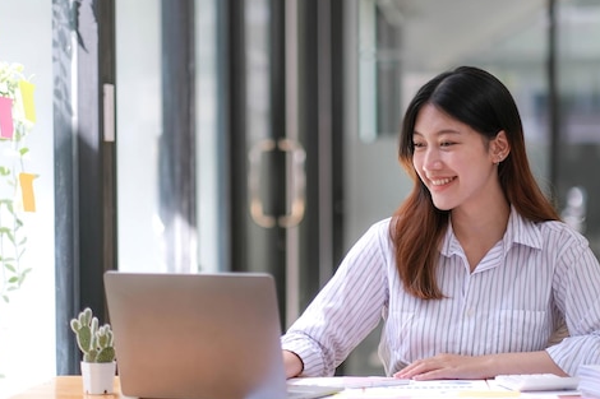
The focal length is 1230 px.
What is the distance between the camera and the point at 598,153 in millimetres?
6277

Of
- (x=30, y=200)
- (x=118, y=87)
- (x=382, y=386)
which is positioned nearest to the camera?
(x=382, y=386)

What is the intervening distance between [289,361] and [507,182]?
0.65 meters

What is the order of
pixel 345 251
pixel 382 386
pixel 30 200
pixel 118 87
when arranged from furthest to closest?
pixel 345 251, pixel 118 87, pixel 30 200, pixel 382 386

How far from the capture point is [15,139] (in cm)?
260

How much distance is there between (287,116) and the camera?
5.40 meters

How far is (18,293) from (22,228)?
143 millimetres

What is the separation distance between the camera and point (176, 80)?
3883 mm

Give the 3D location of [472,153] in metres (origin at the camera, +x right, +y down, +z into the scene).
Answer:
(0.36, -0.10, 2.55)

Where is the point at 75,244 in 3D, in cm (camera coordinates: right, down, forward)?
(-54, 11, 298)

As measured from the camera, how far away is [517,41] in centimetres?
629

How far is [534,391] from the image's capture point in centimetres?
209

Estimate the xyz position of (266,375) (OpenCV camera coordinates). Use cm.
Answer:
(-5, 28, 198)

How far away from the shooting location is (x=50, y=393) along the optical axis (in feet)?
7.13

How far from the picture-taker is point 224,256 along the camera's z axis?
4.62 m

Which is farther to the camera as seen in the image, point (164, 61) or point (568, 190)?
point (568, 190)

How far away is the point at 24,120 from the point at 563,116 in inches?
165

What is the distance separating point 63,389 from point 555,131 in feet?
14.7

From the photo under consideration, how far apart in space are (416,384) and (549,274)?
0.50 m

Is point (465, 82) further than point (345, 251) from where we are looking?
No

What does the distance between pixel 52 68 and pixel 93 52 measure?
123 mm

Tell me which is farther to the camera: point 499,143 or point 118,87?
point 118,87

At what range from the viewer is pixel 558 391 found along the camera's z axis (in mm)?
2092
